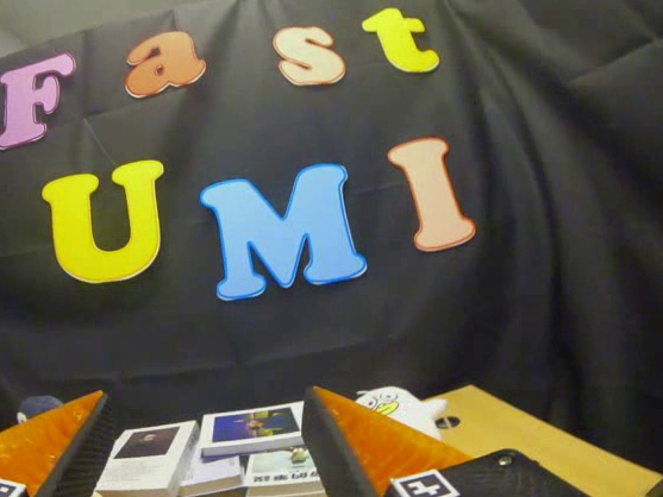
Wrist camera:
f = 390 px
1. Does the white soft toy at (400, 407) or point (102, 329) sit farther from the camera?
Point (102, 329) is further away.
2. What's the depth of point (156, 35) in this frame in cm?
Roughly 90.5 centimetres.
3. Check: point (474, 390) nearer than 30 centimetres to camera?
No
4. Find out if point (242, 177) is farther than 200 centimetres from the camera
No
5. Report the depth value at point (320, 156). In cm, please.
It's 92.7 centimetres away.
